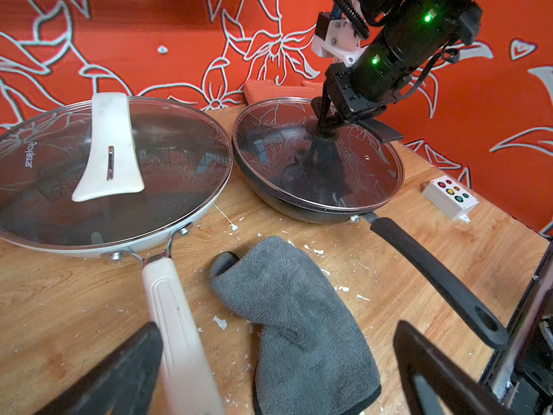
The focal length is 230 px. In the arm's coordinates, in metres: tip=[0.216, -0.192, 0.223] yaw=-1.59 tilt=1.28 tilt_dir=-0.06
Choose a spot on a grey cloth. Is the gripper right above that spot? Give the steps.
Grey cloth: pixel (317, 370)
Spot straight below the gripper: (247, 407)
Gap right in the image ~ 0.073 m
Gap up in the image ~ 0.029 m
Image right, in the arm's axes = (cos(yaw), sin(yaw)) = (cos(-1.59), sin(-1.59)) = (-0.019, -1.000)
Image up, in the arm's axes = (-sin(yaw), cos(yaw)) = (1.000, -0.019)
Move = gap right * image right + gap up * image up = 0.073 * (-0.019, -1.000) + 0.029 * (1.000, -0.019) = (0.028, -0.074) m
New position = tip + move = (0.216, -0.192) + (0.028, -0.074) = (0.244, -0.266) m
Distance to move = sqrt(0.028**2 + (-0.074)**2) = 0.079 m
Lined up (within 0.02 m)? 0.079 >= 0.02, so no
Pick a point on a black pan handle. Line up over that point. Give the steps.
Black pan handle: pixel (483, 322)
Spot straight below the gripper: (247, 407)
Gap right in the image ~ 0.217 m
Gap up in the image ~ 0.051 m
Image right, in the arm's axes = (cos(yaw), sin(yaw)) = (cos(-1.59), sin(-1.59)) = (-0.019, -1.000)
Image up, in the arm's axes = (-sin(yaw), cos(yaw)) = (1.000, -0.019)
Move = gap right * image right + gap up * image up = 0.217 * (-0.019, -1.000) + 0.051 * (1.000, -0.019) = (0.047, -0.218) m
New position = tip + move = (0.216, -0.192) + (0.047, -0.218) = (0.263, -0.410) m
Distance to move = sqrt(0.047**2 + (-0.218)**2) = 0.223 m
Lined up to begin with (within 0.02 m)? 0.223 >= 0.02, so no
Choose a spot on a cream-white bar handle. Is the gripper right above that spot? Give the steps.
Cream-white bar handle: pixel (111, 175)
Spot straight below the gripper: (247, 407)
Gap right in the image ~ -0.155 m
Gap up in the image ~ 0.147 m
Image right, in the arm's axes = (cos(yaw), sin(yaw)) = (cos(-1.59), sin(-1.59)) = (-0.019, -1.000)
Image up, in the arm's axes = (-sin(yaw), cos(yaw)) = (1.000, -0.019)
Move = gap right * image right + gap up * image up = -0.155 * (-0.019, -1.000) + 0.147 * (1.000, -0.019) = (0.150, 0.152) m
New position = tip + move = (0.216, -0.192) + (0.150, 0.152) = (0.366, -0.040) m
Distance to move = sqrt(0.150**2 + 0.152**2) = 0.214 m
Lined up (within 0.02 m)? 0.214 >= 0.02, so no
